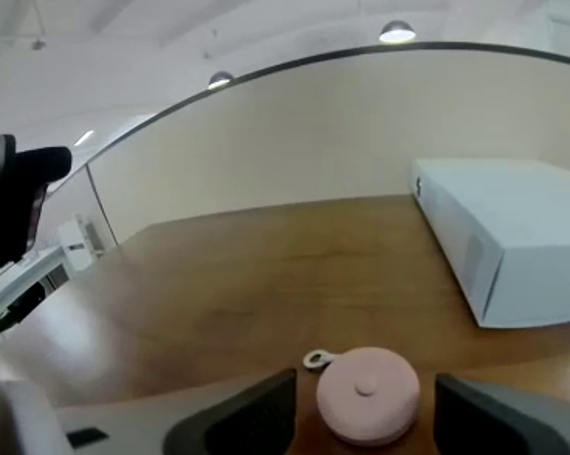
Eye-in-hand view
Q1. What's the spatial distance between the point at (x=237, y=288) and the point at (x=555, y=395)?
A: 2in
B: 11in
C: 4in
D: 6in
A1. B

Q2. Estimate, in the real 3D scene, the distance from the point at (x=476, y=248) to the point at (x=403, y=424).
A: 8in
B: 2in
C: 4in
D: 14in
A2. C

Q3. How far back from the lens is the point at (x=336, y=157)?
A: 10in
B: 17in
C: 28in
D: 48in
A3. B

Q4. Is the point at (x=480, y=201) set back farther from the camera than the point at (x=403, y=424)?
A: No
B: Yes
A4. B

